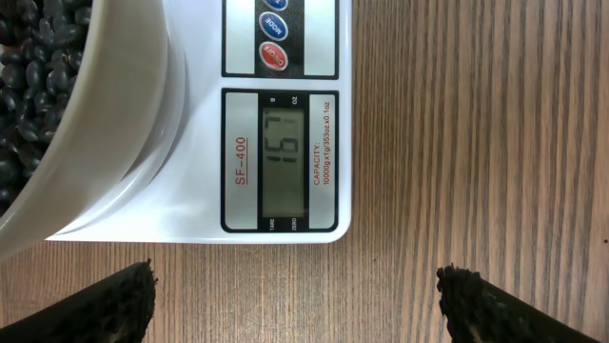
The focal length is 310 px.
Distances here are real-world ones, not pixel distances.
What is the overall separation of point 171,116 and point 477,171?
0.156 metres

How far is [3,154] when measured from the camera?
109 millimetres

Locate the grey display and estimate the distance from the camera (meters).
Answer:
(284,156), 0.148 meters

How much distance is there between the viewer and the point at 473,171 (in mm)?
164

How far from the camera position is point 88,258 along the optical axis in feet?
0.565

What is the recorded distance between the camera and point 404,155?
165 mm

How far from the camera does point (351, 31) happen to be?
0.152 metres

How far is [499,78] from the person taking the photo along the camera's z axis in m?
0.163

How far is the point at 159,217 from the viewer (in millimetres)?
145

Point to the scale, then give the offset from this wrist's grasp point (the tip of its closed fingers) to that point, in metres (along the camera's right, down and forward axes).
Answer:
(199, 191), offset (-0.049, -0.025, 0.050)

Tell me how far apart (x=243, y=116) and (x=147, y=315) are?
90 mm

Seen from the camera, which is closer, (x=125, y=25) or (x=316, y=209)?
(x=125, y=25)

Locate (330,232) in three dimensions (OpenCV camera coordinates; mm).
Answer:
(12, 29, 149)

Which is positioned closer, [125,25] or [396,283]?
[125,25]

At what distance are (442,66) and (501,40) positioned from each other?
0.034 meters

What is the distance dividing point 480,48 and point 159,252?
20.7cm

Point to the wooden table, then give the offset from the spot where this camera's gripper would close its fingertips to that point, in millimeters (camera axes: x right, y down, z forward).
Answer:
(457, 143), offset (82, -49, 69)

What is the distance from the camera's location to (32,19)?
0.114 m

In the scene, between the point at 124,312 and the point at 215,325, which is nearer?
the point at 124,312

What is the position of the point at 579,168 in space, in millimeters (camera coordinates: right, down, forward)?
(146, -2, 163)
